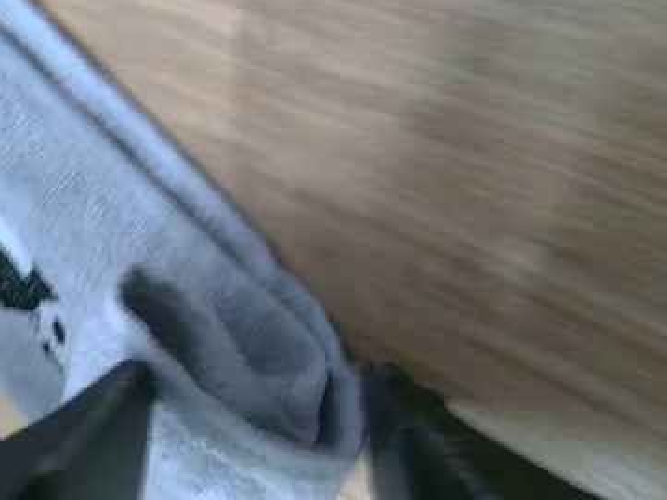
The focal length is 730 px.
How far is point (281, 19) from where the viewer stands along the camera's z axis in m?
0.132

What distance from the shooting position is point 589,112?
105 mm

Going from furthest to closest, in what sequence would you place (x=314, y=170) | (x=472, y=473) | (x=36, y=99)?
(x=36, y=99), (x=314, y=170), (x=472, y=473)

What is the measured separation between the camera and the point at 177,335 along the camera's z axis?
0.145m

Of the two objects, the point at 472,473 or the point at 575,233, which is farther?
the point at 575,233

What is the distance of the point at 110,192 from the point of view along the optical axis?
0.173 m

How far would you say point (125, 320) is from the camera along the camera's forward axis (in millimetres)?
138

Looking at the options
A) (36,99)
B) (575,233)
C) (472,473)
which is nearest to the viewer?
(472,473)

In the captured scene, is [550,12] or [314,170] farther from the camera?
[314,170]

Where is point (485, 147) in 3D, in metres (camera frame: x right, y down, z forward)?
(0.024, -0.016, 0.117)

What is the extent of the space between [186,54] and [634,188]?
91 millimetres

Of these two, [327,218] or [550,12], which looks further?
[327,218]

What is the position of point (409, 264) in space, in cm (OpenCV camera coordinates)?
(1.4, 0.3, 13.6)

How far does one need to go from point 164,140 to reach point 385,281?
0.062m

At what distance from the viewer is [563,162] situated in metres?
0.111

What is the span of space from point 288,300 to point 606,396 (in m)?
0.066

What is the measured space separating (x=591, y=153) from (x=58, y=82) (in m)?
0.130

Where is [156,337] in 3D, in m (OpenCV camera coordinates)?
(-0.036, 0.018, 0.143)

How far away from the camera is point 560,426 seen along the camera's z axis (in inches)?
5.10

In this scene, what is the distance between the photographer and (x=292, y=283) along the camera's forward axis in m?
0.156

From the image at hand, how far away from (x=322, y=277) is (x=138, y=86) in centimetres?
6.1

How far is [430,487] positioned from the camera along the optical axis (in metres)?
0.092

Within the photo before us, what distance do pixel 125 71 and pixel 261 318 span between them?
65mm
